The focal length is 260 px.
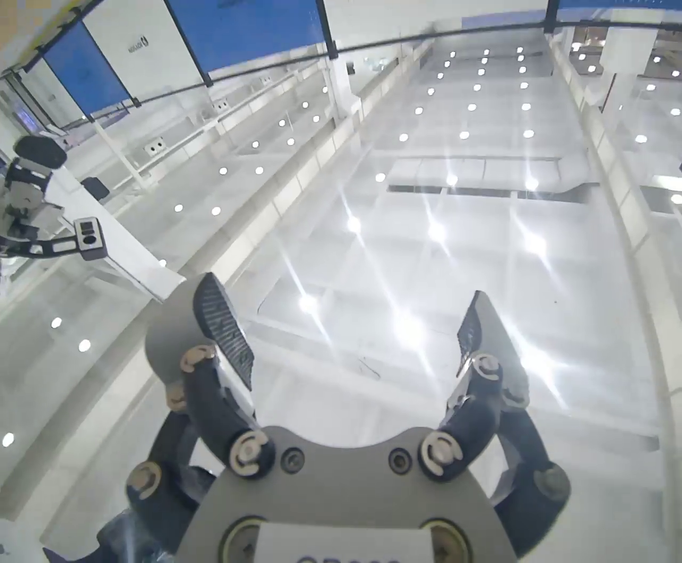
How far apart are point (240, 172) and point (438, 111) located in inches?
229.66

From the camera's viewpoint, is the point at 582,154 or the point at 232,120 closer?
the point at 582,154

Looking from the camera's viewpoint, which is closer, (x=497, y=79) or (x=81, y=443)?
(x=81, y=443)

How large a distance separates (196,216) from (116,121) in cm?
216.9

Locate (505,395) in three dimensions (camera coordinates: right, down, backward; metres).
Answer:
(0.050, 0.036, -0.079)

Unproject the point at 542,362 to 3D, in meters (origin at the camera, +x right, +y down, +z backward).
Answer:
(2.738, 1.152, -3.486)

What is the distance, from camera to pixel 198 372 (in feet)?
0.248

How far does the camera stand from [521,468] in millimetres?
67

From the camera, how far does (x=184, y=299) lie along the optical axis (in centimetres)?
9.0

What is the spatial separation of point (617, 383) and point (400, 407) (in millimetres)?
2924

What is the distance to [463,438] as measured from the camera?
0.064 m

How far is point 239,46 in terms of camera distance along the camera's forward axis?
203.8cm

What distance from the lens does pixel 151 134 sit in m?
4.946

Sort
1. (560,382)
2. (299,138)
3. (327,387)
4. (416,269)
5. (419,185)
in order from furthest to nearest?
1. (299,138)
2. (419,185)
3. (416,269)
4. (327,387)
5. (560,382)

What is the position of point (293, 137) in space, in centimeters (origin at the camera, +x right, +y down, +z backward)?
(-152.8, -401.8, -701.0)

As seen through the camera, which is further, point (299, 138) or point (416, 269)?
point (299, 138)

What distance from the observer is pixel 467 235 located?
5.049 metres

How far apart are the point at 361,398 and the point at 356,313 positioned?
147.7 cm

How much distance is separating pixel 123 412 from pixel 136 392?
39.0 centimetres

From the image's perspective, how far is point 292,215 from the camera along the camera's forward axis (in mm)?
6304

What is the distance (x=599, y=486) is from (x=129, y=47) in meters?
6.955

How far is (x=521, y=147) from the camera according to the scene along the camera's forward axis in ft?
19.048

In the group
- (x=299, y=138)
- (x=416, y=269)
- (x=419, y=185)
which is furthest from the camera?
(x=299, y=138)
